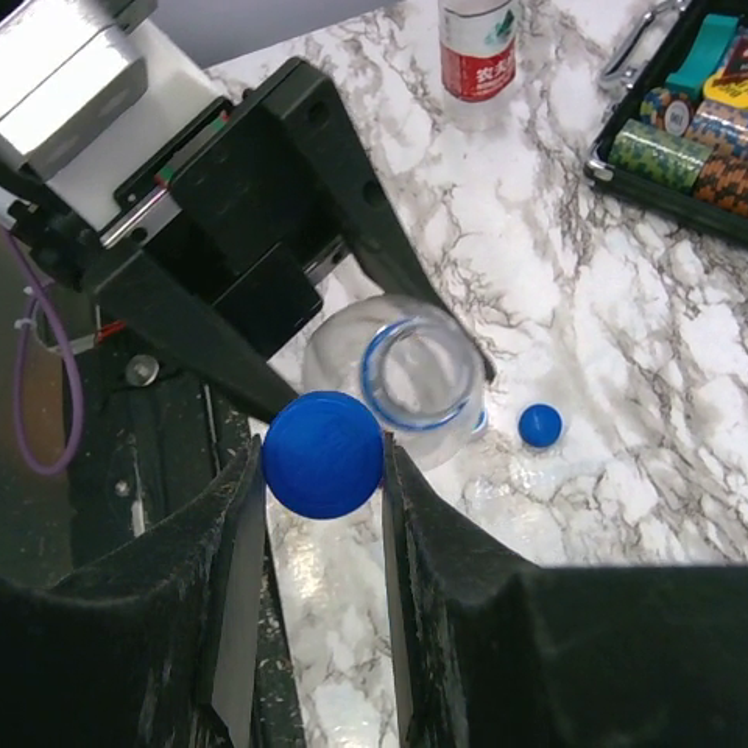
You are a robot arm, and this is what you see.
Q1. With a reach of 50 centimetres from the fingertips, would the gripper be able to touch the bottle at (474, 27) without moving the arm?
A1. Yes.

Q2. Which direction, right or left, would a robot push the plain blue round cap at (321, 455) to get it to the bottle?
A2. Right.

Q3. In this photo, which way must the plain blue round cap at (321, 455) travel vertically to reach the bottle: up or down?
A3. Up.

Q4. To get the plain blue round cap at (321, 455) over to the bottle, would it have to move closer to the camera or farther from the camera?
A4. Farther.

